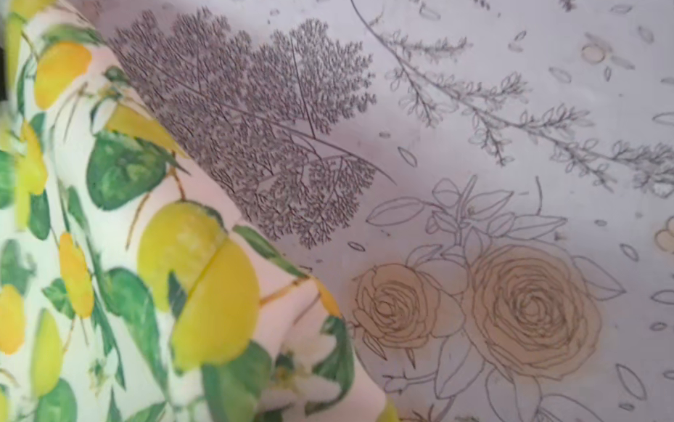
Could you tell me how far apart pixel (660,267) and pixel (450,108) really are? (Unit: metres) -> about 0.079 m
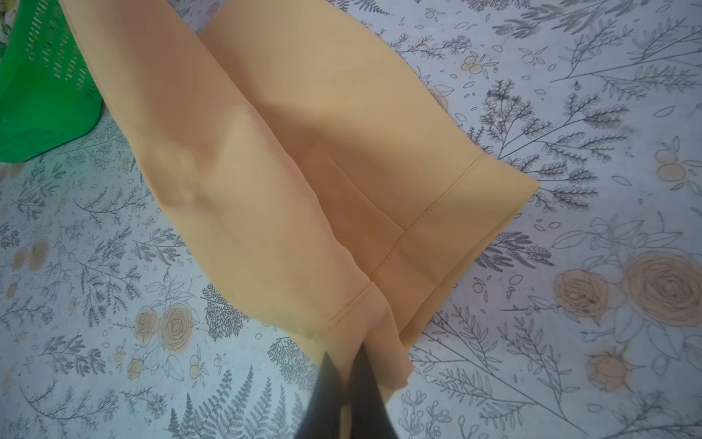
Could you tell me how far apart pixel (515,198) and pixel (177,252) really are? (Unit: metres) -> about 0.310 m
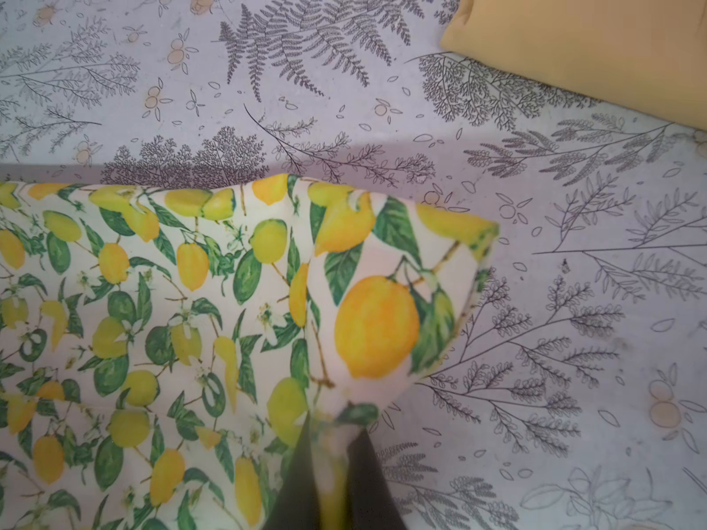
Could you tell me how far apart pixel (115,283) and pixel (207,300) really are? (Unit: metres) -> about 0.061 m
